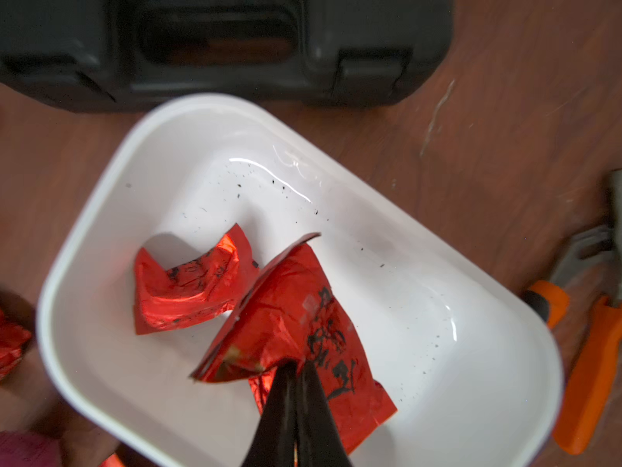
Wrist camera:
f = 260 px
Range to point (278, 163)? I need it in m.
0.172
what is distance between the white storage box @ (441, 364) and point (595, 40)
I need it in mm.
233
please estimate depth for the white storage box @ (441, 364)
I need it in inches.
8.0
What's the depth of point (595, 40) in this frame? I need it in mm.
184
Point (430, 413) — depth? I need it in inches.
7.9
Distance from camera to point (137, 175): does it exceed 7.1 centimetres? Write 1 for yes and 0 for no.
1
